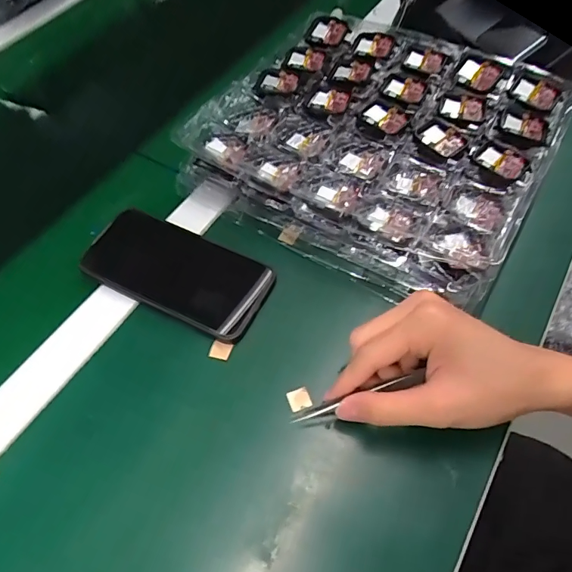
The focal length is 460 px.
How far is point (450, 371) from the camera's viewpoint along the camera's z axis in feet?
0.917

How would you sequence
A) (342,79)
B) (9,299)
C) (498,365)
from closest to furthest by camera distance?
(498,365) < (342,79) < (9,299)

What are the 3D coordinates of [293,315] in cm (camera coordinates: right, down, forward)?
(0.7, 2.7, 40.5)

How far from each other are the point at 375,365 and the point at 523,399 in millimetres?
94

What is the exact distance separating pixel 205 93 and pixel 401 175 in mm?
911

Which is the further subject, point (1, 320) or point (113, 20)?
point (113, 20)

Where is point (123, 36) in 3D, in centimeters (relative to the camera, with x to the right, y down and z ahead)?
(-33.0, -50.7, 93.6)

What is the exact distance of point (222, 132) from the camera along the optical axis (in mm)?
422

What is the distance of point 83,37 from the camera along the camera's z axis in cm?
90.6

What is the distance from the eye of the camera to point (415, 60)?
44.8cm

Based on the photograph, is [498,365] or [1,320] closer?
[498,365]

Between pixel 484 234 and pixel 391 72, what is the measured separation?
0.677 feet

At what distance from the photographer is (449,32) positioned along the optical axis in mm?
456

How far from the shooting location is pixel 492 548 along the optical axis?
1.427 feet

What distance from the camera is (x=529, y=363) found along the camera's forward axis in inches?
11.50

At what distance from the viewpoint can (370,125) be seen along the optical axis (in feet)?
1.361

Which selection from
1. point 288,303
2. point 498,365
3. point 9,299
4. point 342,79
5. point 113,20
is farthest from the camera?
point 113,20

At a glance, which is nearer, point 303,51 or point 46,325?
point 303,51

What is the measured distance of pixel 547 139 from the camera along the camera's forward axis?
1.309ft

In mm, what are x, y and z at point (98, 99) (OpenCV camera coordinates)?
(-422, -420, 1036)

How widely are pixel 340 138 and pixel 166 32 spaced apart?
82.1 cm

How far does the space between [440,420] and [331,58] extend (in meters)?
0.378

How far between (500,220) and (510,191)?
0.039 metres
